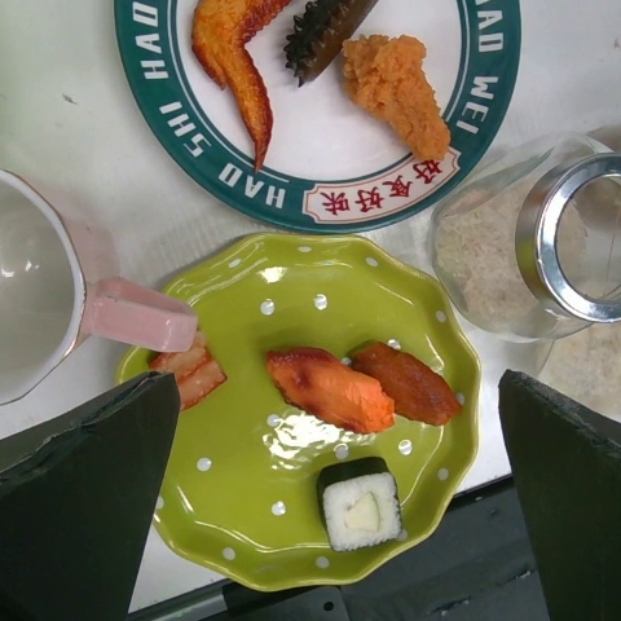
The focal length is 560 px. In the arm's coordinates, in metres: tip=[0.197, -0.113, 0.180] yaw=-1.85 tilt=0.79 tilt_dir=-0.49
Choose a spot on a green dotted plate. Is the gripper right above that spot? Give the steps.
Green dotted plate: pixel (294, 290)
Spot straight below the gripper: (280, 319)
Gap right in the picture ~ 0.008 m
Gap up in the picture ~ 0.016 m
Picture right, in the arm's axes = (cos(yaw), sin(yaw)) = (cos(-1.85), sin(-1.85)) = (-0.276, -0.961)
Picture up, in the arm's axes = (-sin(yaw), cos(yaw)) = (0.961, -0.276)
Move = gap right * picture right + gap up * picture up = 0.008 * (-0.276, -0.961) + 0.016 * (0.961, -0.276) = (0.013, -0.012) m
Target = tip + move = (0.197, -0.113) + (0.013, -0.012) = (0.210, -0.125) m
Distance to move = sqrt(0.013**2 + (-0.012)**2) = 0.018 m
Lined up (within 0.02 m)? 0.018 < 0.02, so yes
